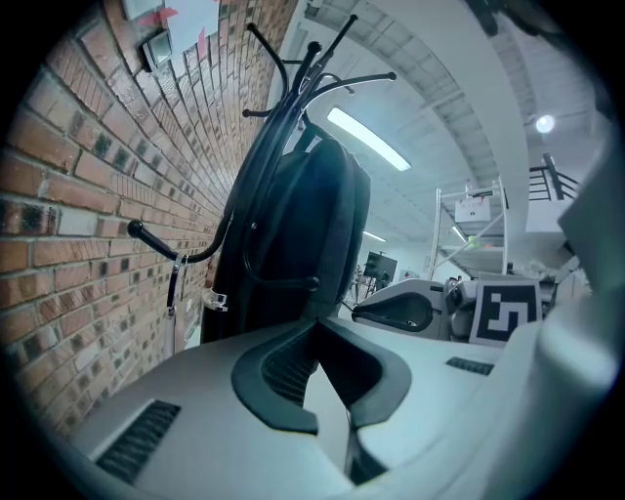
Prompt: Identify whichever of the spot at 388,261 and the spot at 308,233 lies farther from the camera.
(1) the spot at 388,261
(2) the spot at 308,233
Response: 1

Prompt: Where along the depth axis is the spot at 191,203, counting from the camera?
(1) 17cm
(2) 68cm
(3) 34cm
Response: 2

Prompt: Distance from camera: which is greater, the spot at 379,308 or the spot at 397,192?
(1) the spot at 379,308
(2) the spot at 397,192
Response: 2

Prompt: What's the camera's distance to the spot at 222,225?
(1) 39cm
(2) 159cm
(3) 19cm
(4) 78cm
Response: 3

Prompt: If I drew a straight line from the spot at 379,308 to the spot at 191,203, how long would it be?
(1) 155cm
(2) 98cm
Response: 2

